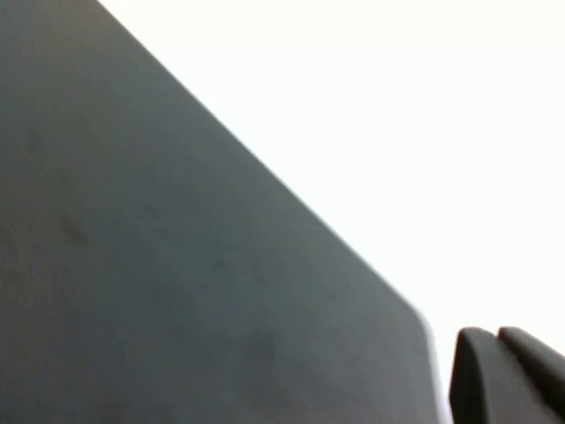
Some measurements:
distance camera the point at [266, 306]
Roughly is fine.

50 centimeters

Is distance camera to the point at [308, 142] smaller than 100 centimeters?

Yep

how far away is the point at [455, 172] from the camera in this shot
Roughly is fine.

62 centimeters

Checking: how far is the point at [101, 253] from my camera right now? Roughly is fine.

38 centimeters

